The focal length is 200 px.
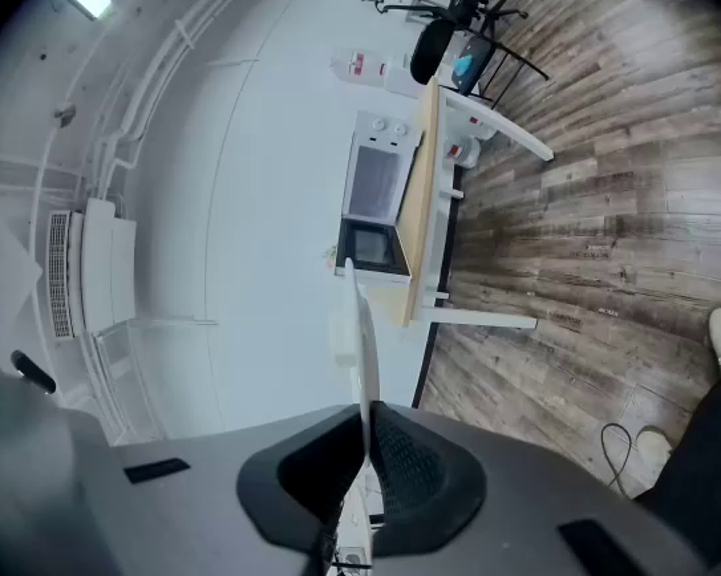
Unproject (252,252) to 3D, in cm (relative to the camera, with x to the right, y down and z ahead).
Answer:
(-88.5, -29.9, 155.3)

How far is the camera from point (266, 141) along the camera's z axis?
1.464m

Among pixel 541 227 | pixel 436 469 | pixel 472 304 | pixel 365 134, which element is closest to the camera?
pixel 436 469

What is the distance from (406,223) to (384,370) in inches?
55.11

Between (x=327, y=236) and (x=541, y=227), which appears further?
(x=327, y=236)

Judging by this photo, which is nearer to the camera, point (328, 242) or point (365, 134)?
point (365, 134)

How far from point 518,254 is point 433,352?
1131 millimetres

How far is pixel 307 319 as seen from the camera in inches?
65.62

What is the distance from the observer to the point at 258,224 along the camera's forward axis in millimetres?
1536

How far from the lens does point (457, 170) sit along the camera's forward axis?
1.579 m

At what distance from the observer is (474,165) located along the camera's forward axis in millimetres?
1391

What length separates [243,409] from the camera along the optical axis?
167.8cm

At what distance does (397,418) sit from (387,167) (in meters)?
0.860

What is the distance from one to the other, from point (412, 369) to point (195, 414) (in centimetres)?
240.2

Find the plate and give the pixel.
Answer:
(365,348)

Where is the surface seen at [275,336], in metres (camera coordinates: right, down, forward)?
(-0.743, 0.414, 1.646)

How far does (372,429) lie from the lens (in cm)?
9.0

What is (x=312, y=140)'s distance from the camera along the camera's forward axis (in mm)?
1516
